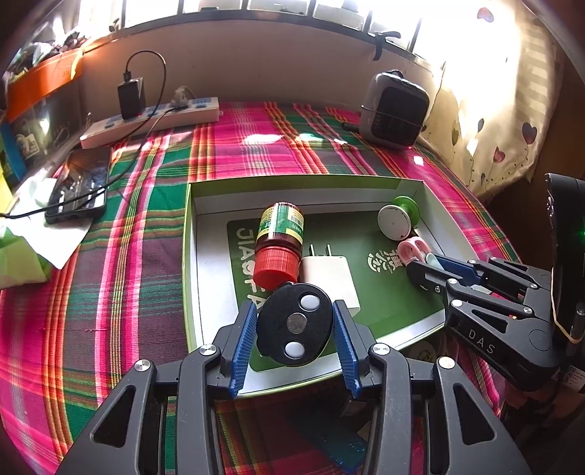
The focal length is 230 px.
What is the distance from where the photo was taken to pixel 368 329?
91mm

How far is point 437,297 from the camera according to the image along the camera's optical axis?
0.554 feet

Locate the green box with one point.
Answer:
[190,256]

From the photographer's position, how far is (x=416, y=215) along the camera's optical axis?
19.0 centimetres

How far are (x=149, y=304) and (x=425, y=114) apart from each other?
458 millimetres

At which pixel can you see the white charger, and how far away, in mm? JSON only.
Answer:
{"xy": [331, 280], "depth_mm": 139}

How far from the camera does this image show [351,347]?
0.08 meters

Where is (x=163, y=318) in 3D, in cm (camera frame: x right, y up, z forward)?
(-8.3, -4.5, 12.5)

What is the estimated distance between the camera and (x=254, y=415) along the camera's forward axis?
10.0 centimetres

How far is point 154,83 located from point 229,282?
484mm

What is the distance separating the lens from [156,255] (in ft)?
0.49

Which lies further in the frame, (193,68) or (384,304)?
(193,68)

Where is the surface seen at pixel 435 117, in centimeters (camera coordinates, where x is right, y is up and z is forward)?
(40.0, 36.6, 45.6)

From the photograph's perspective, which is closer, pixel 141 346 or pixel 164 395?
pixel 164 395

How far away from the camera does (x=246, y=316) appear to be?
10.2 centimetres

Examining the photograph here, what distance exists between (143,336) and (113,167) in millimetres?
230

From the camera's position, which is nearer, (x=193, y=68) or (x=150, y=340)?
(x=150, y=340)

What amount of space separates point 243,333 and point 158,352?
0.07 m

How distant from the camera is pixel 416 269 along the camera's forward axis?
16.4cm
